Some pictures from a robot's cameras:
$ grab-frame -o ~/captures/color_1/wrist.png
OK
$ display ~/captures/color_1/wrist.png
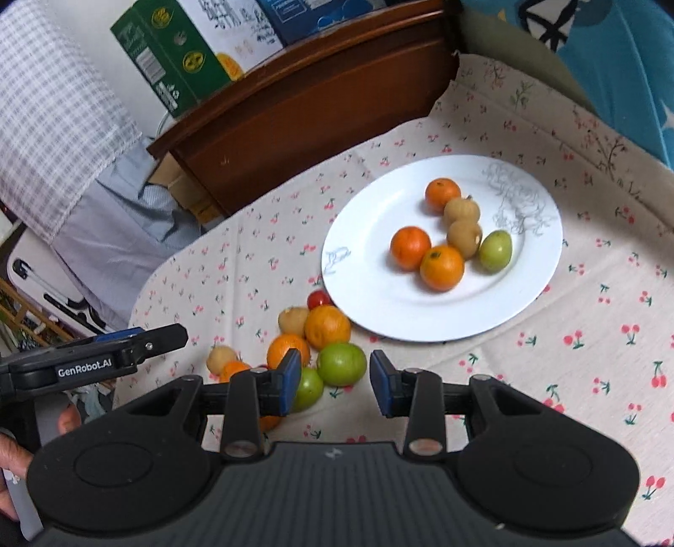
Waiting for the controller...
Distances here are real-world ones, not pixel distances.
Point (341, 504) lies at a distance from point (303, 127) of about 0.445 m.
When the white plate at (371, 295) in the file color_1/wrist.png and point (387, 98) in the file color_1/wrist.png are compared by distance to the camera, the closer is the white plate at (371, 295) in the file color_1/wrist.png.
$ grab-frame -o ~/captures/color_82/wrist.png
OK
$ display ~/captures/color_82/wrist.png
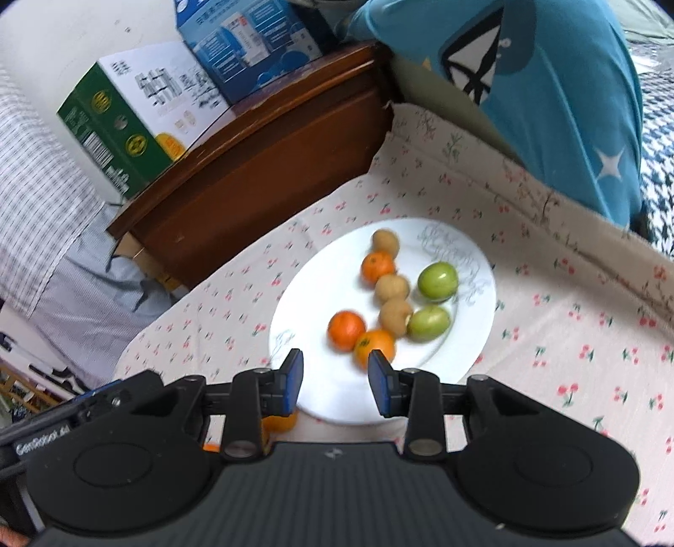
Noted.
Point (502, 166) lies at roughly 0.206 m from the camera.
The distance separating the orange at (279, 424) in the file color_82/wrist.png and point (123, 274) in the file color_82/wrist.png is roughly 0.577 m.
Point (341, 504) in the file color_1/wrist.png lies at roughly 0.042 m from the camera.
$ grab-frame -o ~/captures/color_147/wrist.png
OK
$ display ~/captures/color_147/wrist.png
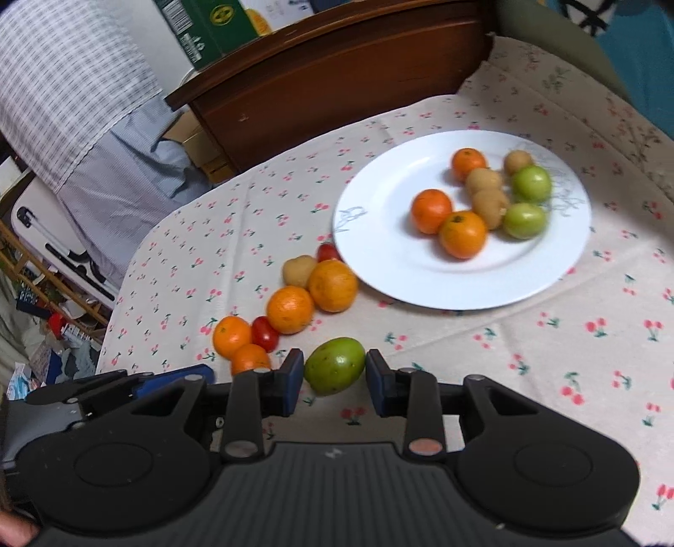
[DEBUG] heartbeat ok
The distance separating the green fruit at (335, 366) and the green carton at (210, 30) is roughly 0.428 m.
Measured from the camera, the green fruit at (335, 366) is 0.139 m away.
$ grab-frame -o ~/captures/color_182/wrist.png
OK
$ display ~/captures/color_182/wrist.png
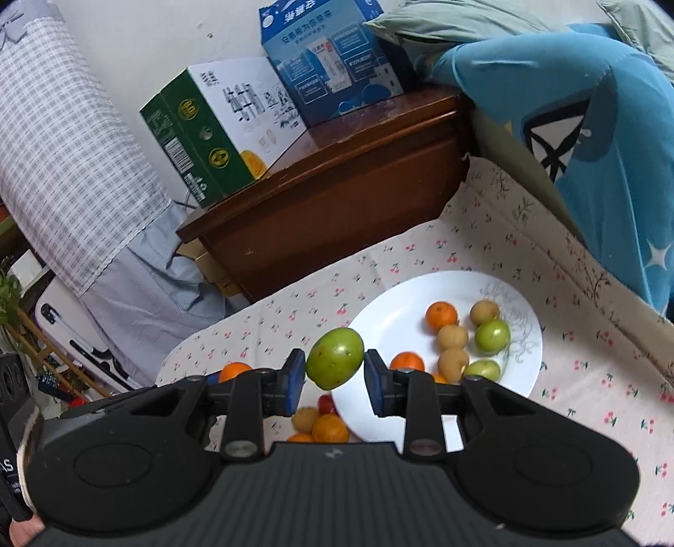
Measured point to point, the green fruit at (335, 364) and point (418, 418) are 0.074 m apart.
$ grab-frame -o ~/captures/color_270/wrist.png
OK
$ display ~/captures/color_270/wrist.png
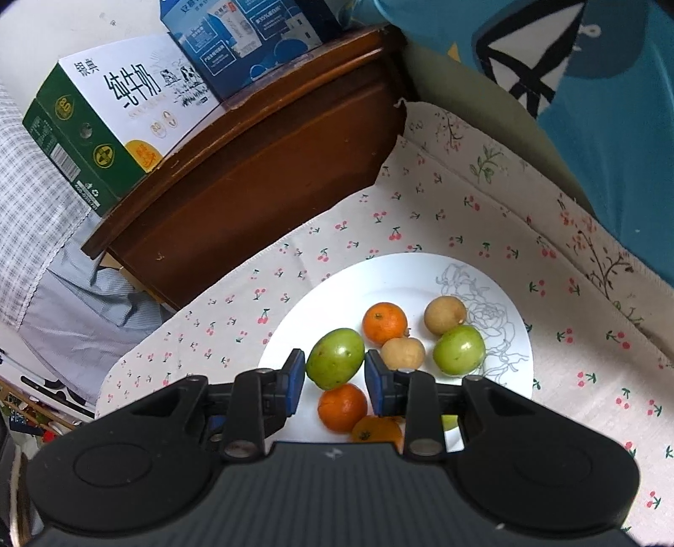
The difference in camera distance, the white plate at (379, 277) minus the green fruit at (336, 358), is 0.115 m.
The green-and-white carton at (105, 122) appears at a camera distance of 0.244 m.
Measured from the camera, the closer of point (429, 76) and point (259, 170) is point (429, 76).
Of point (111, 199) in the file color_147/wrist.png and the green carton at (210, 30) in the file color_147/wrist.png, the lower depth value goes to the green carton at (210, 30) in the file color_147/wrist.png.
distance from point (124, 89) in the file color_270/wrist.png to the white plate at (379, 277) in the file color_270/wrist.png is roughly 0.388 m
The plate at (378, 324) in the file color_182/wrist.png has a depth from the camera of 0.336 m.
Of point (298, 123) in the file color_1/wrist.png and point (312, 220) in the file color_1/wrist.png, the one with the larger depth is point (298, 123) in the file color_1/wrist.png.
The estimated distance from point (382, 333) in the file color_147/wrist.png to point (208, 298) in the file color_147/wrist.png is 0.175 m.
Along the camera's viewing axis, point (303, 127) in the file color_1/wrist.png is 0.404 m out.
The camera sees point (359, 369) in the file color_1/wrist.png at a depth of 0.198 m.
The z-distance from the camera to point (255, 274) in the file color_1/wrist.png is 0.333 m.
